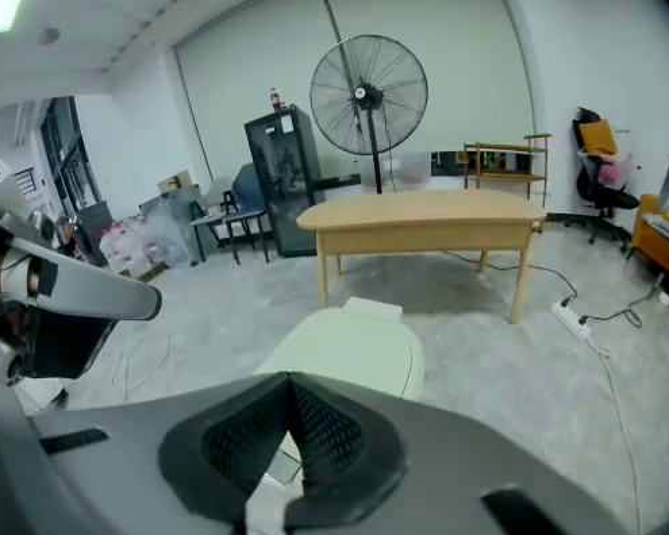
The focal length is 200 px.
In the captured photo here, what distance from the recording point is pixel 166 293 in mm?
1370

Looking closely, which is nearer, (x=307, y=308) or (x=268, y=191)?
(x=307, y=308)

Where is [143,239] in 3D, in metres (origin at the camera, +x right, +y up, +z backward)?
(-2.201, 0.357, -1.744)

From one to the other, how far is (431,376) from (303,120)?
1.592 m

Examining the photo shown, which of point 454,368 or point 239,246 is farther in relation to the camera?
point 239,246

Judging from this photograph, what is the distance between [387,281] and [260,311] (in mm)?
733

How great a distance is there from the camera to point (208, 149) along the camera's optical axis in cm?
191.0

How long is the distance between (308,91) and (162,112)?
5.581 feet

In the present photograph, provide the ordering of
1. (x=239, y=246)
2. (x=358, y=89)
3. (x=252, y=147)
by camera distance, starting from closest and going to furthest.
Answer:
(x=358, y=89) → (x=252, y=147) → (x=239, y=246)

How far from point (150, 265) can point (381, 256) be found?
2477mm

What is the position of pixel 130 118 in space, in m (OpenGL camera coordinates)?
(-2.522, 2.051, -1.483)

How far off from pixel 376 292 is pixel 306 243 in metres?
0.719

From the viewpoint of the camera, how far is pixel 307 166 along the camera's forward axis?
50.08 inches

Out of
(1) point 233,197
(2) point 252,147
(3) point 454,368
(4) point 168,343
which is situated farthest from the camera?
(1) point 233,197

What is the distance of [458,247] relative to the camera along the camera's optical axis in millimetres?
675

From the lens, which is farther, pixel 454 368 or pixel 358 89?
pixel 358 89

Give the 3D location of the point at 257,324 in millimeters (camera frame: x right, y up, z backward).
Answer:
(-384, -293, -954)

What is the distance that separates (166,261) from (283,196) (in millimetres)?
1693

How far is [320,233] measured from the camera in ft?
2.442

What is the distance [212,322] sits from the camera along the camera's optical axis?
1.000 metres

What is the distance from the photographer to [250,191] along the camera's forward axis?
1.694m

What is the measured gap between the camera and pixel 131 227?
5.523 feet

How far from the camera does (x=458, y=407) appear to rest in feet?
1.699
